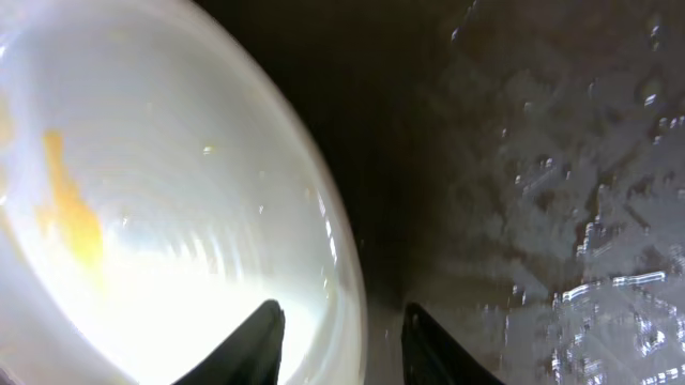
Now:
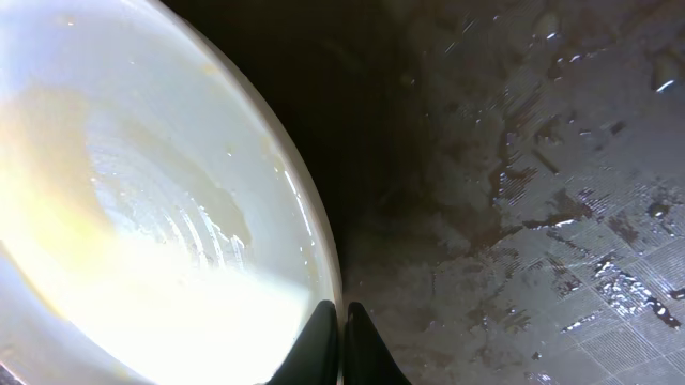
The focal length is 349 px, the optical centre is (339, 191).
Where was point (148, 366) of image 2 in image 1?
out of view
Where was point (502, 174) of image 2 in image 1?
[589, 226]
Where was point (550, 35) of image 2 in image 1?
[650, 97]
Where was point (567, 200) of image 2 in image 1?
[656, 254]
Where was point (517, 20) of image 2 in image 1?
[619, 81]
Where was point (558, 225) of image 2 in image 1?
[644, 278]
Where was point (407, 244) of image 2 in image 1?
[481, 288]
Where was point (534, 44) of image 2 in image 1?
[635, 105]
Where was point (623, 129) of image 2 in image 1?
out of view
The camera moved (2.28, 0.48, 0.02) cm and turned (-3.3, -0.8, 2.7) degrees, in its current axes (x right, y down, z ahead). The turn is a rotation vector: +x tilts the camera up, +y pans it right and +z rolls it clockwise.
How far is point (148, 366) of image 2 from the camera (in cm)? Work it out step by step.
Match in image 1: out of view, so can't triangulate
Depth by eye ≈ 15.7 cm
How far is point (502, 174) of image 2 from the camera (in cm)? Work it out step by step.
Match in image 1: (589, 226)
Lens distortion: small
Without the rotation = (589, 226) rotated by (3.3, 0.8, -2.7) degrees = (597, 194)
Parallax in x = 597 - 502 = 95 px
Pixels from centre = 597 - 339 = 258 px
Depth = (focal length · move right - pixels from centre · move ahead) / parallax = (349 · 2.28 - 258 · 0.02) / 95 = (795.72 - 5.16) / 95 = 790.56 / 95 = 8.3 cm
